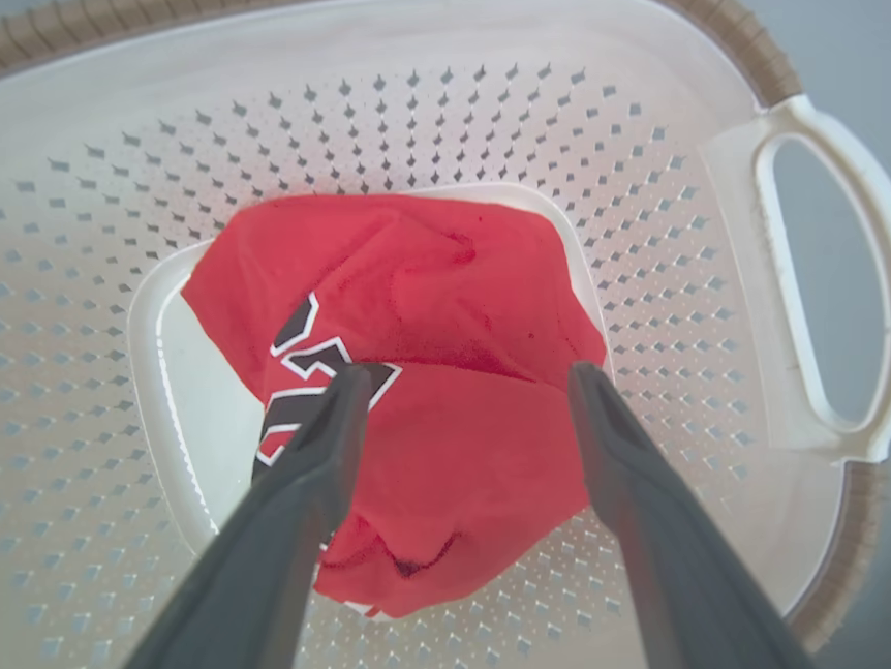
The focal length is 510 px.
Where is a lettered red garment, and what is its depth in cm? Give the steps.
Position in the image: (418, 283)
Opposite edges: (341, 196), (502, 570)
Apparent size = √((502 - 341)² + (570 - 196)²) = 407 px
Physical size ≈ 18.7 cm
Distance = focal length × physical size / apparent size = 510 × 18.7 / 407 = 23.4 cm
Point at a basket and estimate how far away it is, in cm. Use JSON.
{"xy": [51, 152], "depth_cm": 16.8}
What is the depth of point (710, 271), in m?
0.204
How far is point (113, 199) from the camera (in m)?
0.208
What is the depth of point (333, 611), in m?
0.234
